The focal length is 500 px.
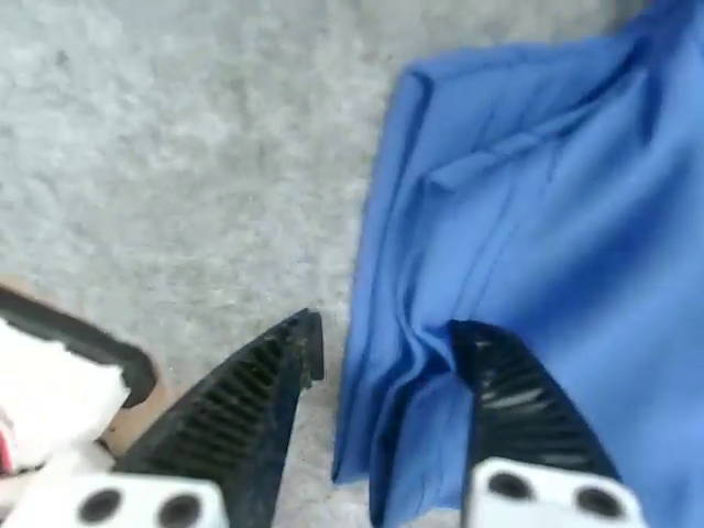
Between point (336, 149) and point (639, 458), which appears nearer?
point (336, 149)

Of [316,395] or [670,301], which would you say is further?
[316,395]

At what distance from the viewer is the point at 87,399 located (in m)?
0.125

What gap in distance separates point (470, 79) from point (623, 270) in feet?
0.161

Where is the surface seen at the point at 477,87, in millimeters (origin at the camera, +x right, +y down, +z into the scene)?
(23, -30, 89)

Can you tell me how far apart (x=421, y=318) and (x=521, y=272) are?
23 millimetres

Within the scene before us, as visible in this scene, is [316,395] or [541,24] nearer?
[541,24]

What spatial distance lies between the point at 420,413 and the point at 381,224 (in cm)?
4.8

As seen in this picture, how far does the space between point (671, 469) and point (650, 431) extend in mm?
14

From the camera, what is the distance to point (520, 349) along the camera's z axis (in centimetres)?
10.0

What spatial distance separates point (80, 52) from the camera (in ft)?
0.302

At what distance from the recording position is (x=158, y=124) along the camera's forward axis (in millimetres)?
98

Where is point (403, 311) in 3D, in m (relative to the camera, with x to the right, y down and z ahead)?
(0.013, 0.012, 0.111)

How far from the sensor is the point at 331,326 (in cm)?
11.9

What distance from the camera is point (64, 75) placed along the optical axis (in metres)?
0.095

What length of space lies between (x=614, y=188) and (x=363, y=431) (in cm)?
8.2

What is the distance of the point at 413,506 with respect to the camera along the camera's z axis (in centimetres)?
12.9

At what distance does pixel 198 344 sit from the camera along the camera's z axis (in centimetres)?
12.6

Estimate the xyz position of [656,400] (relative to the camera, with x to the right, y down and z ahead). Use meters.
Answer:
(0.070, 0.032, 0.112)

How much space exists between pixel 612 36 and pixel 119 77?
3.44 inches

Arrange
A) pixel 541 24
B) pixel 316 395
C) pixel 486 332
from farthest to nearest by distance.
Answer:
pixel 316 395 > pixel 486 332 > pixel 541 24

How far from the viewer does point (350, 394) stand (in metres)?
0.125

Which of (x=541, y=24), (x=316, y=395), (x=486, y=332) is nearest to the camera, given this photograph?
(x=541, y=24)
